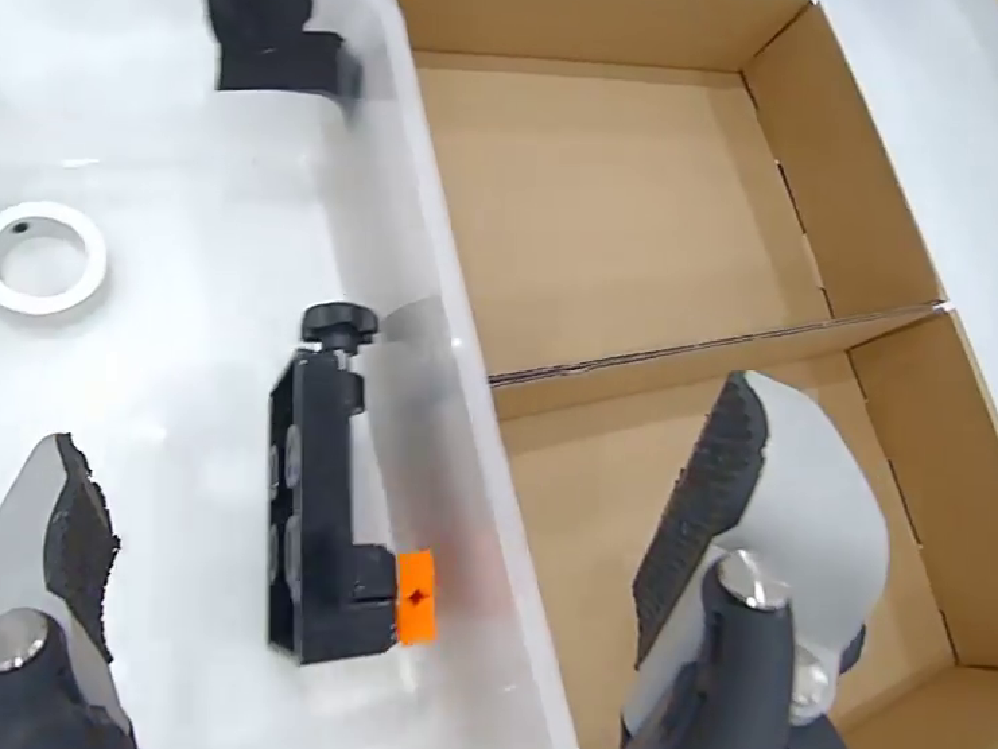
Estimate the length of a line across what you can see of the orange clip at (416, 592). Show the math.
Actual span ≈ 3.0 cm
Edge pixels: (416, 552), (416, 643)
Span in pixels = 643 - 552 = 91 px
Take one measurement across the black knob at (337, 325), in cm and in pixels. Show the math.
Actual span ≈ 3.0 cm
Edge pixels: (302, 318), (377, 334)
Span in pixels = sqrt((377 - 302)^2 + (334 - 318)^2) = 77 px
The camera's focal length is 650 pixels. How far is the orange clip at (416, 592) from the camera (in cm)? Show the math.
Depth = focal length * actual span / span in pixels = 650 * 3.0 / 91 = 21.4 cm
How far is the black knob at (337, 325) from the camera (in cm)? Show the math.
Depth = focal length * actual span / span in pixels = 650 * 3.0 / 77 = 25.3 cm
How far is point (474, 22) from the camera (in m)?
0.353
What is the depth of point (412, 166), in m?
0.227
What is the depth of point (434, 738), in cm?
26.4
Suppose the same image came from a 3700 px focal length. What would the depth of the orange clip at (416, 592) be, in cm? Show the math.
Depth = focal length * actual span / span in pixels = 3700 * 3.0 / 91 = 122.0 cm
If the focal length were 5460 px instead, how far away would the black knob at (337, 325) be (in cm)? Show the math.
Depth = focal length * actual span / span in pixels = 5460 * 3.0 / 77 = 212.7 cm
